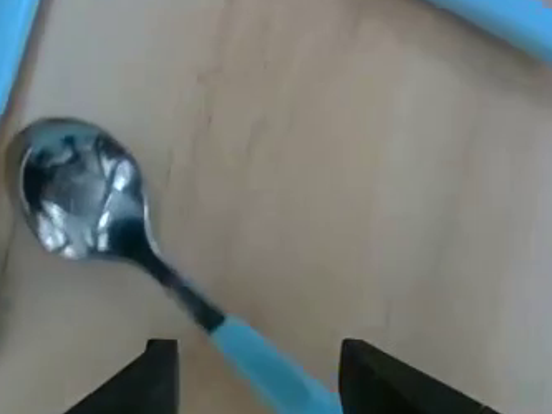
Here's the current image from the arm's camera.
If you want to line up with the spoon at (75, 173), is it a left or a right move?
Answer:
Left
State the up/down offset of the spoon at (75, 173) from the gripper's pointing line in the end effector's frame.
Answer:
0.034 m up
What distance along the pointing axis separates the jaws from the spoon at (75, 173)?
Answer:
0.028 m
